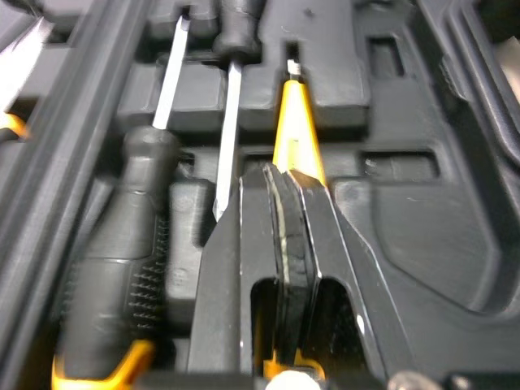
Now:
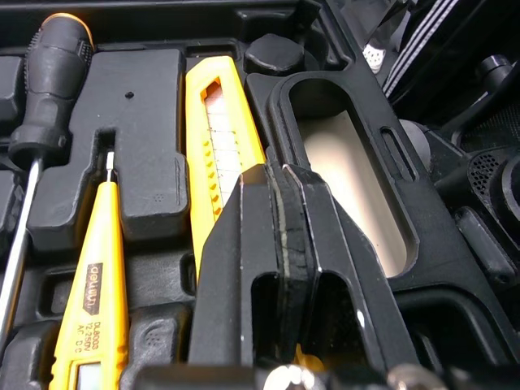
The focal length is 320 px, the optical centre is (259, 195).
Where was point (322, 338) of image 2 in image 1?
on the gripper
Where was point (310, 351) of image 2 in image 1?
on the gripper
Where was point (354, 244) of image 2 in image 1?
on the gripper
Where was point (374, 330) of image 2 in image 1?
on the gripper
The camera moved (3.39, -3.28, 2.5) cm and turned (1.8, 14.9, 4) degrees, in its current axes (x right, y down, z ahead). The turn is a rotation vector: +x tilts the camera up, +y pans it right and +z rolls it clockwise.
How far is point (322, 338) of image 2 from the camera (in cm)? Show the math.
Same point in image 1: it moves with the camera, so can't triangulate
Depth by eye ≈ 6.2 cm
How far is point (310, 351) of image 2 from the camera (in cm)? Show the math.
Same point in image 1: it moves with the camera, so can't triangulate
Depth by eye ≈ 6.5 cm
